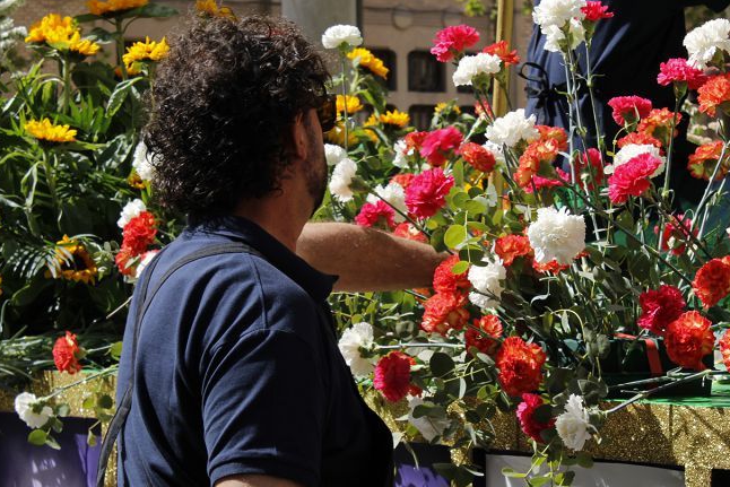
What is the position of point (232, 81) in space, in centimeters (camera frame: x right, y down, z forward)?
(-18, -21, 206)

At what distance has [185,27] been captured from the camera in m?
2.38

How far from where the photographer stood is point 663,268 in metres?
2.68

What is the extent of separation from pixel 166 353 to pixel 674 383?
90cm

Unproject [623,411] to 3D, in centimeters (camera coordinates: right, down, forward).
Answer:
(43, 28, 256)

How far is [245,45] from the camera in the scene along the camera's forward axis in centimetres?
209

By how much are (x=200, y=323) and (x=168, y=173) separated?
0.87ft

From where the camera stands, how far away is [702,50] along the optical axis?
2677 mm

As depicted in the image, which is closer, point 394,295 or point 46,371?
point 394,295

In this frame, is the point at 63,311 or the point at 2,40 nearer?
the point at 63,311

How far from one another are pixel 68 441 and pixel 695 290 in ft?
6.41

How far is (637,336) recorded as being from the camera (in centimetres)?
267

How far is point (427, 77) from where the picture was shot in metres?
27.2

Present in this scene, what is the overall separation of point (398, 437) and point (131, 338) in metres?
0.88

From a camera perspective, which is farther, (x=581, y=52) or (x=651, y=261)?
(x=581, y=52)

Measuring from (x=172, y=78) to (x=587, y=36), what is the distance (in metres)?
0.99

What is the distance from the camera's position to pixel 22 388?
3852 millimetres

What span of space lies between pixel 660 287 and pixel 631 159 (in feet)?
0.73

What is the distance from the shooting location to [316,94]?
214cm

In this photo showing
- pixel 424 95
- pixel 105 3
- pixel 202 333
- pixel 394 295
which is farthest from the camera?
pixel 424 95

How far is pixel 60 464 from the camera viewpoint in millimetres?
3824

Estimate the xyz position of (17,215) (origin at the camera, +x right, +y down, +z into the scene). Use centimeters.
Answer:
(-96, -8, 432)

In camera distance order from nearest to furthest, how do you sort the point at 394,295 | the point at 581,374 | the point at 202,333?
1. the point at 202,333
2. the point at 581,374
3. the point at 394,295
